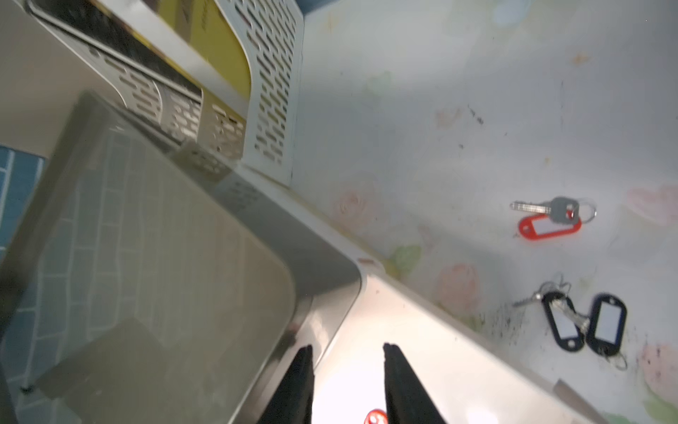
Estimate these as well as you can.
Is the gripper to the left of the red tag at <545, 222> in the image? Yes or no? yes
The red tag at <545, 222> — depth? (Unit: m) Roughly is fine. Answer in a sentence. The camera is 0.23 m from the red tag at <545, 222>.
